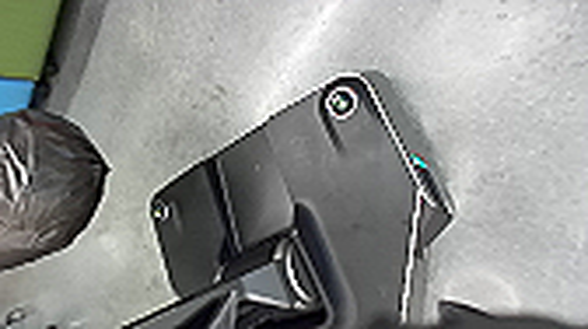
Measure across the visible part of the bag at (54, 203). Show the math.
True size ≈ 23.2 cm
Endpoints: (54, 117), (54, 250)
Size in the image = 250 - 117 = 133 px
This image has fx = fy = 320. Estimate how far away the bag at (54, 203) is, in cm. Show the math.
Depth = focal length * true size / size in the image = 320 * 23.2 / 133 = 55.8 cm
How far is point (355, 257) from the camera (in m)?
0.559
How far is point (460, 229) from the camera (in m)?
0.748
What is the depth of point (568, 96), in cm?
64.0
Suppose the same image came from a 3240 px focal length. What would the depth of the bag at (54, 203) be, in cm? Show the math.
Depth = focal length * true size / size in the image = 3240 * 23.2 / 133 = 565.2 cm
